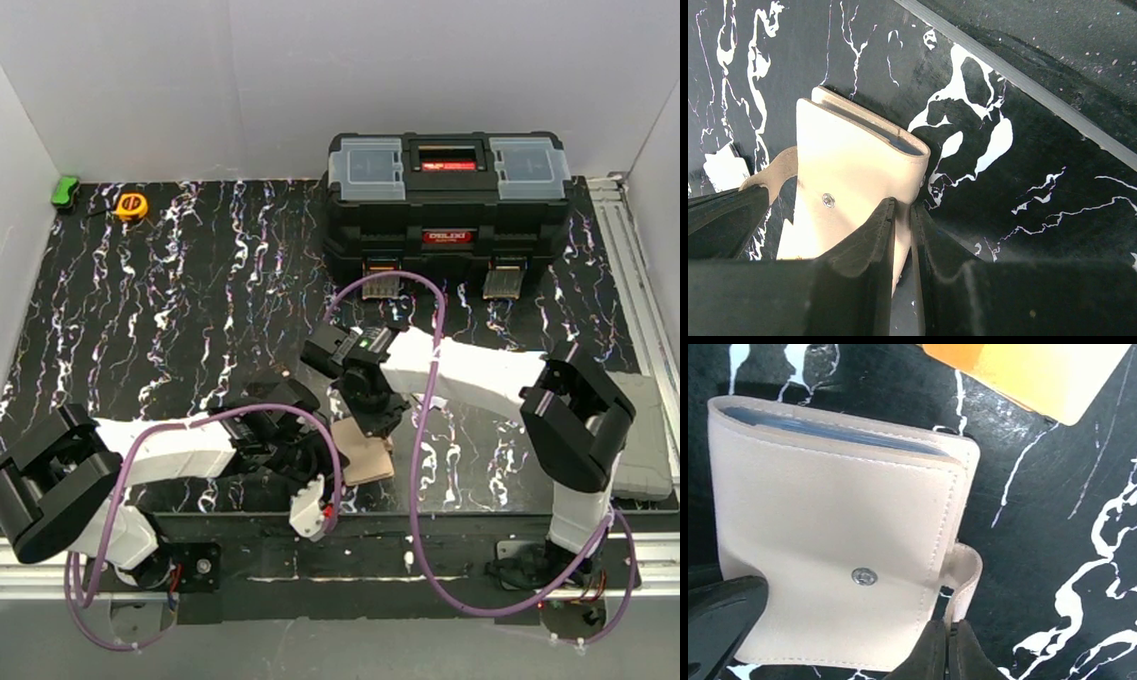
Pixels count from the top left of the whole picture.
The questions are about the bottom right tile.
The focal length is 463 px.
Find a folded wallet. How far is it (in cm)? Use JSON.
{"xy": [832, 555], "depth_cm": 15.5}
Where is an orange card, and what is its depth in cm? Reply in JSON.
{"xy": [1018, 352], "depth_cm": 12.9}
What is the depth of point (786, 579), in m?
0.161
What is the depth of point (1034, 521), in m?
0.176
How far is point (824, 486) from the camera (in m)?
0.138
